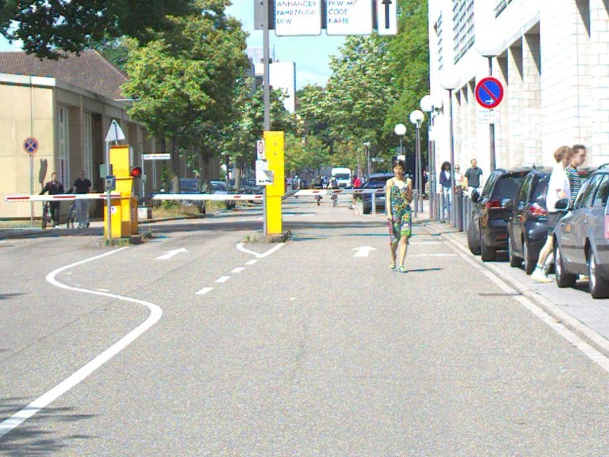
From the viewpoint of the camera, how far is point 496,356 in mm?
19111

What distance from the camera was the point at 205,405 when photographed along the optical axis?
604 inches

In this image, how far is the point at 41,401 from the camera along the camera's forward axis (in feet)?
51.5

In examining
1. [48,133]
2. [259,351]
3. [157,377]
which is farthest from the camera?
[48,133]

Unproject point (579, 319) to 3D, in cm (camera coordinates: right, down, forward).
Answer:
(278, 91, 2313)

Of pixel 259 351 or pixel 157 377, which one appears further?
pixel 259 351

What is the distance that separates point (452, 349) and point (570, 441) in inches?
274

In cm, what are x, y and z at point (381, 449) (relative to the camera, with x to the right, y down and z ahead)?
(43, 123, 1288)

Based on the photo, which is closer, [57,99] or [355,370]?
[355,370]

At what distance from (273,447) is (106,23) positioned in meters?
53.9

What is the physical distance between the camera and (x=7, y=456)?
12.6m

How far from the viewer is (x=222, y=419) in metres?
14.4

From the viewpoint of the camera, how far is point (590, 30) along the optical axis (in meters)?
45.0

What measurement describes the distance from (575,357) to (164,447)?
22.1 ft

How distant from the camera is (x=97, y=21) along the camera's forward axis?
66195mm

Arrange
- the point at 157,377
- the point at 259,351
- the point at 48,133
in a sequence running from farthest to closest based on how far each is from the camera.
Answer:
the point at 48,133
the point at 259,351
the point at 157,377

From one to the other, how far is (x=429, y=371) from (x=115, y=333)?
522 centimetres

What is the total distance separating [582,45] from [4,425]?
109 ft

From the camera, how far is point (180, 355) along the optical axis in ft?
63.9

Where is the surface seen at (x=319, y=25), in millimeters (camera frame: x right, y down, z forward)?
(334, -4498, 50892)

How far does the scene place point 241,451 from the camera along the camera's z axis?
42.1 ft

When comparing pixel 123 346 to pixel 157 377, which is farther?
pixel 123 346

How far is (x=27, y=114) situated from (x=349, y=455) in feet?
220
